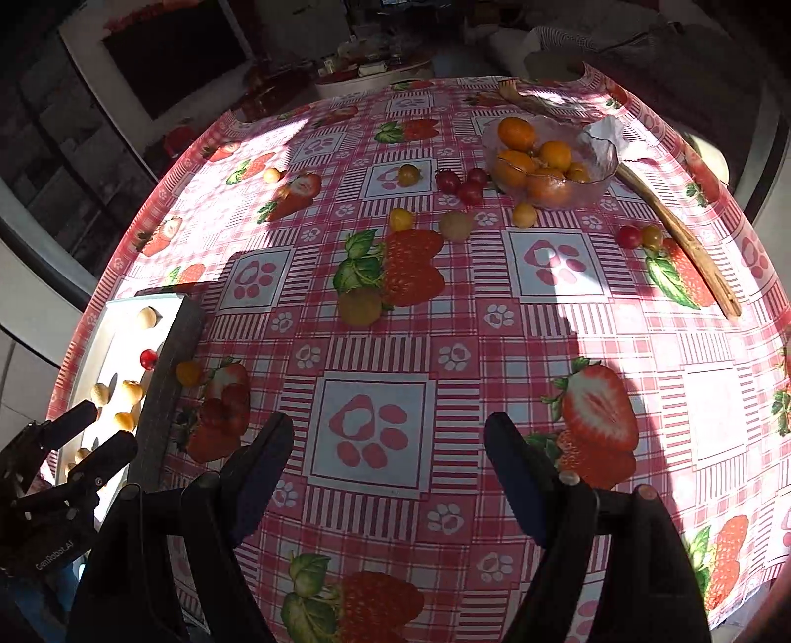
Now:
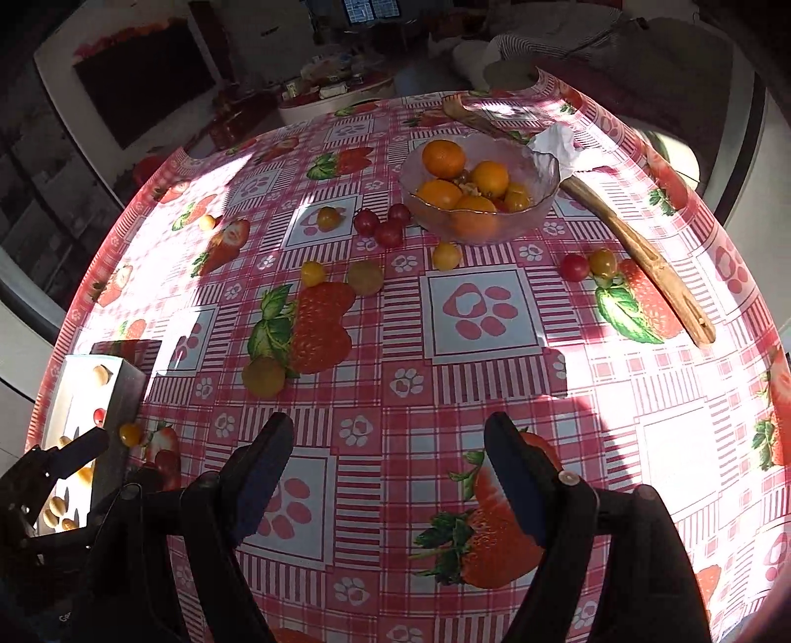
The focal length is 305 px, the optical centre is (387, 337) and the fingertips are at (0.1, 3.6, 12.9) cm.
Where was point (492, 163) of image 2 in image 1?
[557, 143]
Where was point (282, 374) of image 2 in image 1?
[378, 304]
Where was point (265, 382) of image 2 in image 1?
[367, 308]
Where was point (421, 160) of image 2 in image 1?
[496, 133]
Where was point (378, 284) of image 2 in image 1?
[466, 233]
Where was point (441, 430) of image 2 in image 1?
[531, 358]
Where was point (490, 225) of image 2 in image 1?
[563, 192]
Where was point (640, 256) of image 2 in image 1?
[680, 236]
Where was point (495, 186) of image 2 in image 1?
[560, 163]
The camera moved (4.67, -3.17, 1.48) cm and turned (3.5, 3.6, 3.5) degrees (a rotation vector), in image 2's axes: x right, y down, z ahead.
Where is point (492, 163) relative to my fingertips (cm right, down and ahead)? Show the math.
Same point in image 1: (557, 143)
Lens distortion: too large to triangulate
Depth by eye: about 21.3 cm
Right of the camera: about 8.7 cm
Down from the camera: about -14.5 cm
From the fingertips = (right, down, depth) - fingertips = (8.7, -14.5, 21.3) - (0.1, 3.6, 12.9) = (8.6, -18.1, 8.4) cm
Would closing now pinch that exact spot? no
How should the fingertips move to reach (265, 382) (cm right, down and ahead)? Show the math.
Same point in image 1: (367, 308)
Lens distortion: too large to triangulate
Depth by eye: about 17.1 cm
Right of the camera: about -7.3 cm
Down from the camera: about 2.7 cm
From the fingertips = (right, down, depth) - fingertips = (-7.3, 2.7, 17.1) - (0.1, 3.6, 12.9) = (-7.4, -0.9, 4.2) cm
Would closing now pinch that exact spot? no
